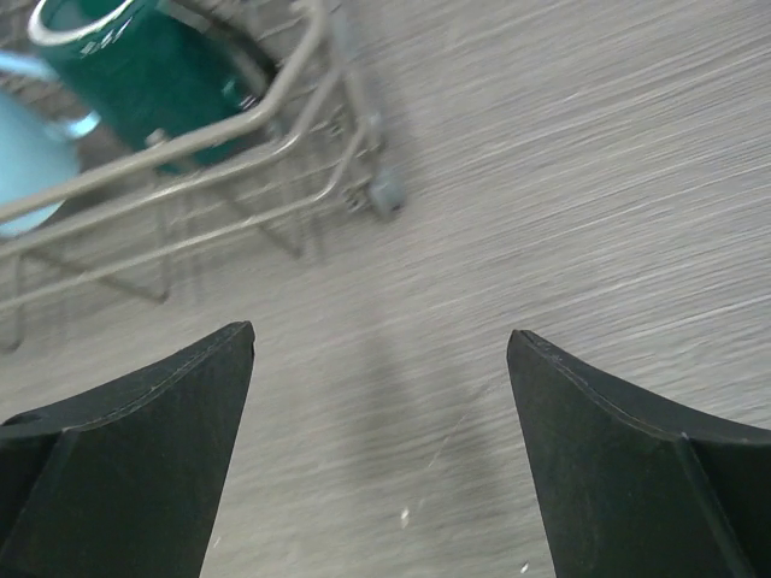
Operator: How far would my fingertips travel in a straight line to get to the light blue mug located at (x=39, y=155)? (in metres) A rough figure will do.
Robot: 0.27 metres
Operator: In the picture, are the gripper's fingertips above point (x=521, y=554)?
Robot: yes
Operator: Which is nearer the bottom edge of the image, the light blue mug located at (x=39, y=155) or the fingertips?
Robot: the fingertips
